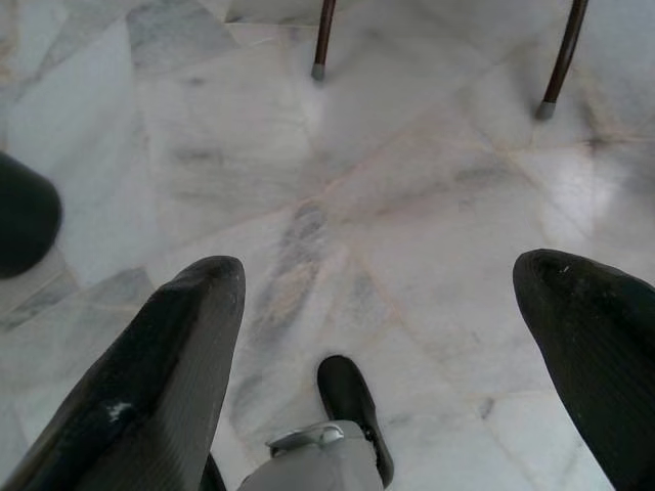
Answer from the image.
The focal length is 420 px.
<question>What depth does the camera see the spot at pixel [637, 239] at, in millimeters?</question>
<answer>Its depth is about 677 millimeters.</answer>
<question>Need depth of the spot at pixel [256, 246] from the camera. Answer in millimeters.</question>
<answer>Looks like 749 millimeters.</answer>
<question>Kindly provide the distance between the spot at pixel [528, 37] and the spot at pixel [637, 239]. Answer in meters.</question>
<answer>About 0.435 meters apart.</answer>
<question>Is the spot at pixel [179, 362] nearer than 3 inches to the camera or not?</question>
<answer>Yes</answer>
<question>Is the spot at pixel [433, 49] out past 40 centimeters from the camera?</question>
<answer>Yes</answer>
